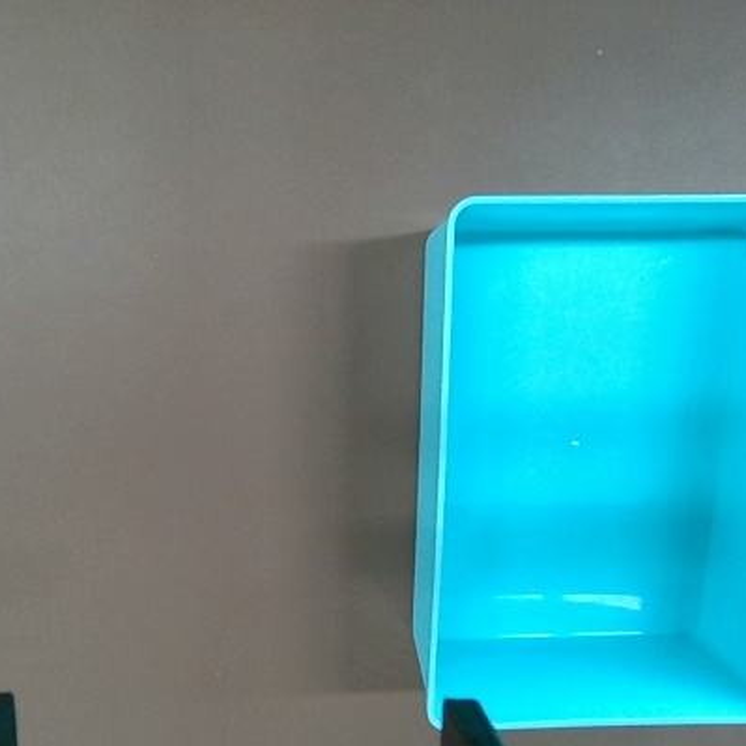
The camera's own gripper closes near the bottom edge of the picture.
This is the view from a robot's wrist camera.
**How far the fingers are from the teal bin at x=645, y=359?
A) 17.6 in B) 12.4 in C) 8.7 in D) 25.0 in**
A

